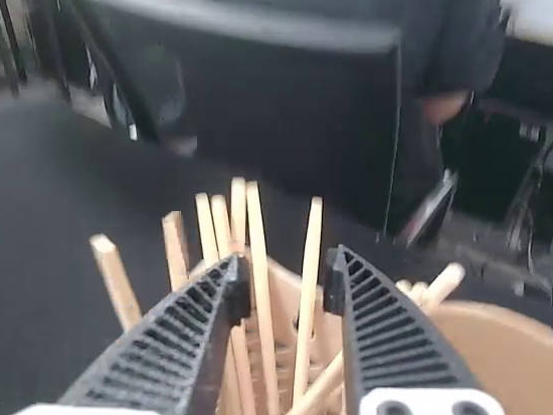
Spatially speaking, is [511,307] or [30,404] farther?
[511,307]

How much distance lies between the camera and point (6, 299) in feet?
1.18

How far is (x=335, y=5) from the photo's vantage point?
0.42m

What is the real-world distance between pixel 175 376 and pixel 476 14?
0.46 meters

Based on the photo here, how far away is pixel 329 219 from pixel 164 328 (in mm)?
355

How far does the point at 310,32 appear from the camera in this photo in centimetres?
38.1

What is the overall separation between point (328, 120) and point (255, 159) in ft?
0.38

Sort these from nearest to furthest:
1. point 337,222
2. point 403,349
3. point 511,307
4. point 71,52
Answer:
point 403,349, point 511,307, point 337,222, point 71,52

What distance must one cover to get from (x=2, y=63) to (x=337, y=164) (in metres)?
1.83

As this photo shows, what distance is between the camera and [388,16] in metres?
0.42

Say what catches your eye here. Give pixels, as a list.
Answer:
- standing chopsticks [258, 261]

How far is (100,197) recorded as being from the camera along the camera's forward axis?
463mm

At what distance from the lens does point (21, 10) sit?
1.78 metres

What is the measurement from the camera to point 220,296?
0.12 m

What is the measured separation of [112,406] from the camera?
8.2cm

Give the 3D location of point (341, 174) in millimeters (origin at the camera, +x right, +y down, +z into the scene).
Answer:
(75, -38, 523)

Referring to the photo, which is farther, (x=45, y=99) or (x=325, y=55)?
(x=45, y=99)

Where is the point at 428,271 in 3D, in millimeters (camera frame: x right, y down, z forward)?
(135, 57, 402)
